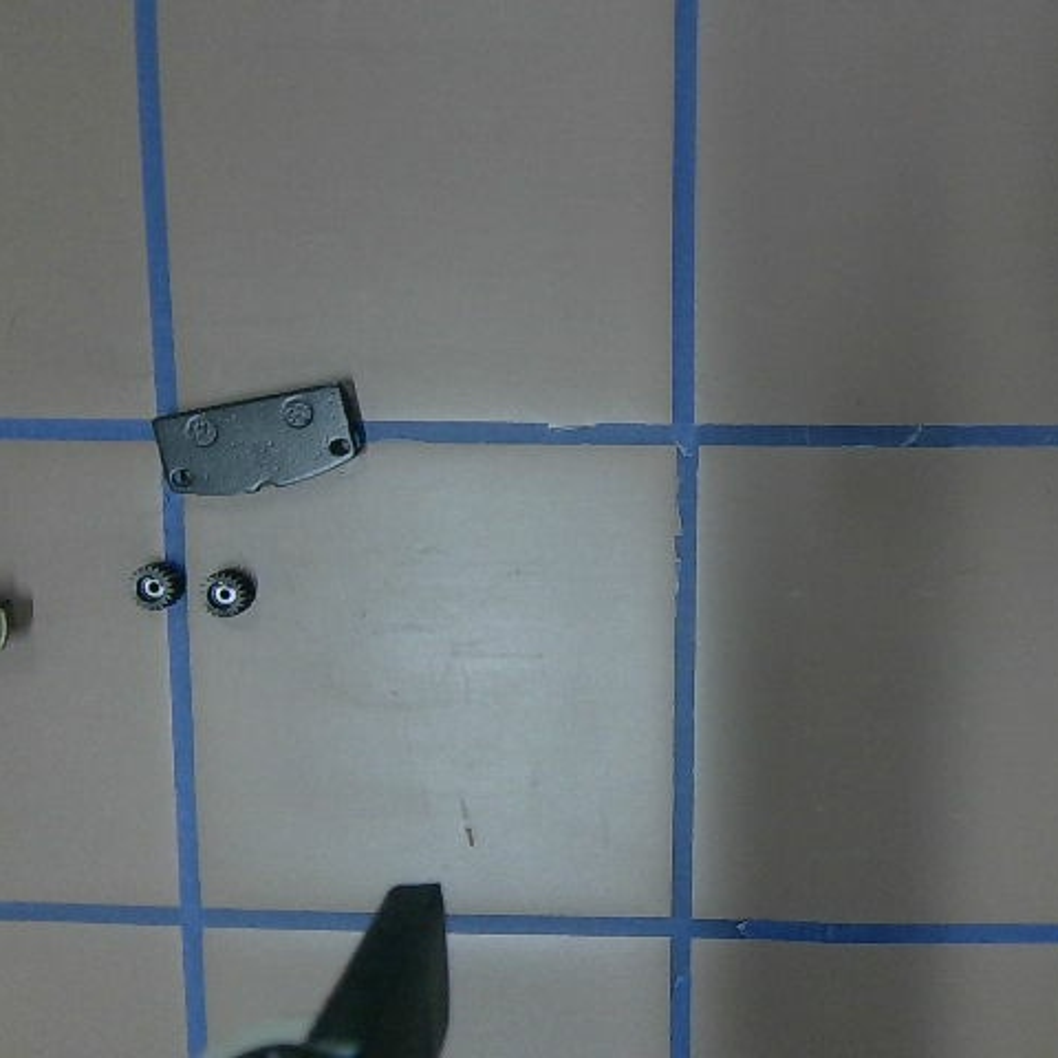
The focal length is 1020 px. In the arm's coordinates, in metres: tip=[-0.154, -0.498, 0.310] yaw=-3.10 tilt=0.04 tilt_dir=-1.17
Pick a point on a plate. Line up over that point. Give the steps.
Plate: pixel (263, 441)
Going straight down, the gripper lands at: (714, 605)
Gap right in the image ≈ -0.203 m
Gap up in the image ≈ 0.081 m
Image right, in the arm's axes = (cos(yaw), sin(yaw)) = (cos(-3.10), sin(-3.10)) = (-0.999, -0.042)
Image up, in the arm's axes = (-sin(yaw), cos(yaw)) = (0.042, -0.999)
Move = gap right × image right + gap up × image up = -0.203 × (-0.999, -0.042) + 0.081 × (0.042, -0.999) = (0.206, -0.072) m
Target = tip + move = (-0.154, -0.498) + (0.206, -0.072) = (0.052, -0.570) m
Length of the move = √(0.206² + (-0.072)²) = 0.218 m
Already lined up (within 0.02 m)? 0.218 ≥ 0.02, so no
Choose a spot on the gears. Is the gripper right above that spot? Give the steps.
Gears: pixel (157, 585)
Going straight down, the gripper lands at: (714, 605)
Gap right in the image ≈ -0.260 m
Gap up in the image ≈ 0.015 m
Image right, in the arm's axes = (cos(yaw), sin(yaw)) = (cos(-3.10), sin(-3.10)) = (-0.999, -0.042)
Image up, in the arm's axes = (-sin(yaw), cos(yaw)) = (0.042, -0.999)
Move = gap right × image right + gap up × image up = -0.260 × (-0.999, -0.042) + 0.015 × (0.042, -0.999) = (0.260, -0.004) m
Target = tip + move = (-0.154, -0.498) + (0.260, -0.004) = (0.106, -0.502) m
Length of the move = √(0.260² + (-0.004)²) = 0.260 m
Lined up (within 0.02 m)? 0.260 ≥ 0.02, so no
